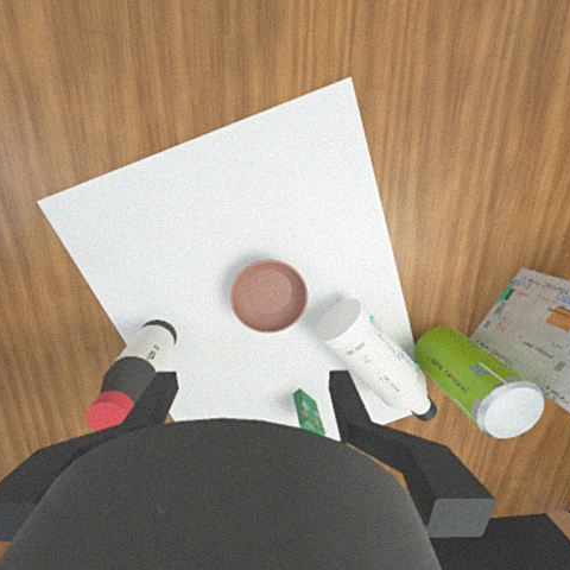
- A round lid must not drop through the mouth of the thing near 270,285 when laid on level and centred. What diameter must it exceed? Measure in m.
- roughly 0.081 m
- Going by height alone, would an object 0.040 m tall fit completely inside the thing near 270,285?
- no
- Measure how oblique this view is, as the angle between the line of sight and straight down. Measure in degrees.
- roughly 19°
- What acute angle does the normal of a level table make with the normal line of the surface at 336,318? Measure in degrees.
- roughly 90°
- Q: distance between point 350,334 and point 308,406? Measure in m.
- roughly 0.125 m
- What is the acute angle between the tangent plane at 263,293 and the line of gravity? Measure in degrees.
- roughly 90°
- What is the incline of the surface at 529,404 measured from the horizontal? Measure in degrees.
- roughly 0°
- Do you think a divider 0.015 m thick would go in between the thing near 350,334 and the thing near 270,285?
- yes
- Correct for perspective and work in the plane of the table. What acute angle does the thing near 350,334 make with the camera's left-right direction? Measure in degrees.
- roughly 48°
